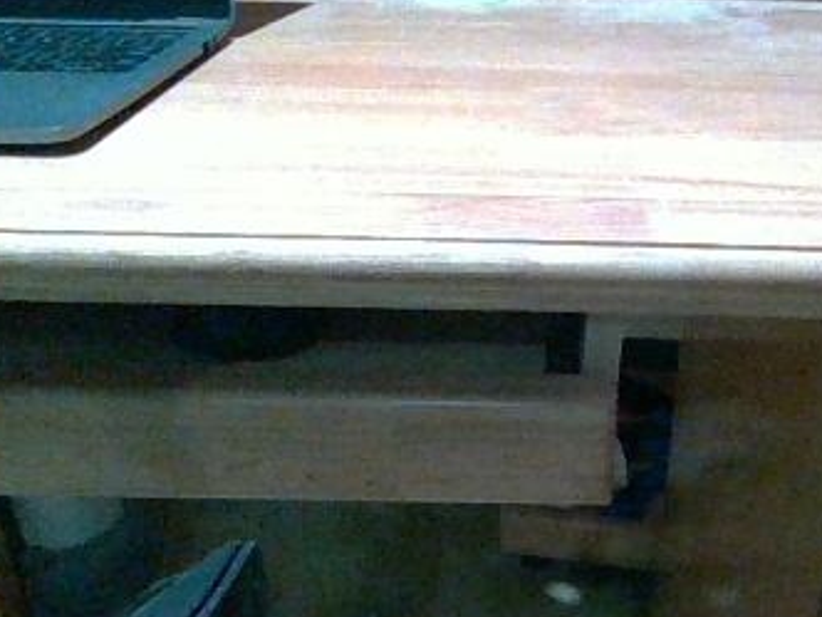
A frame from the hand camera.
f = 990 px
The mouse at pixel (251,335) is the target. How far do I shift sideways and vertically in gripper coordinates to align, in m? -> It's 0.114 metres to the left and 0.094 metres down.
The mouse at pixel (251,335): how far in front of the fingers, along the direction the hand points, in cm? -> Estimated 21.7 centimetres.
